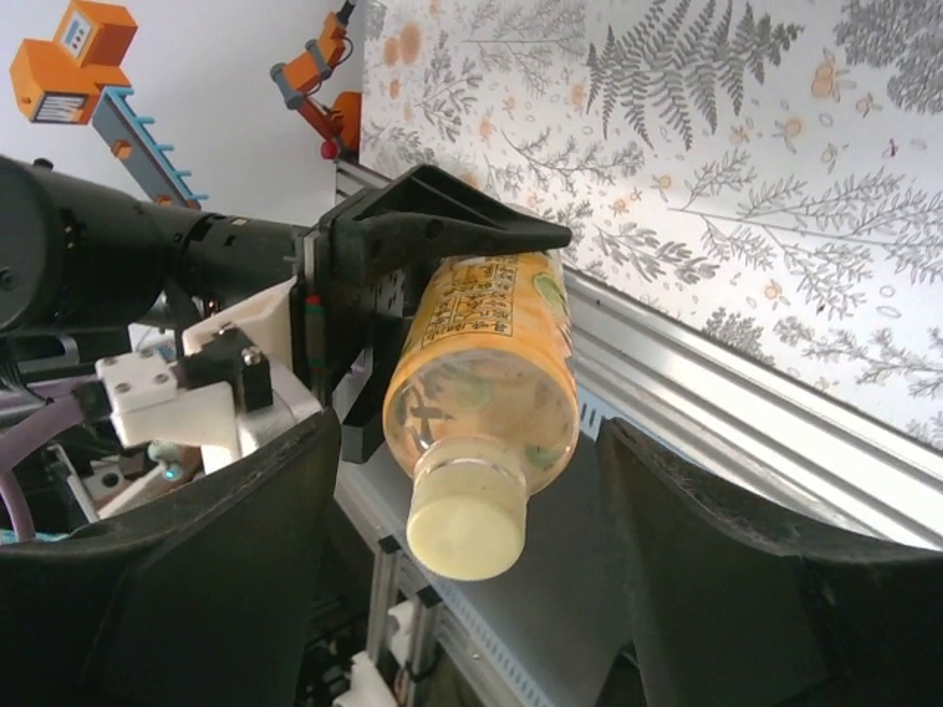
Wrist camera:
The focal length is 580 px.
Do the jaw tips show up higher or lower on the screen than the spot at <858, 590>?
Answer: higher
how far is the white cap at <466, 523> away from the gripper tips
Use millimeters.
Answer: 24 mm
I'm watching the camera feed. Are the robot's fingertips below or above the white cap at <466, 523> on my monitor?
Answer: above
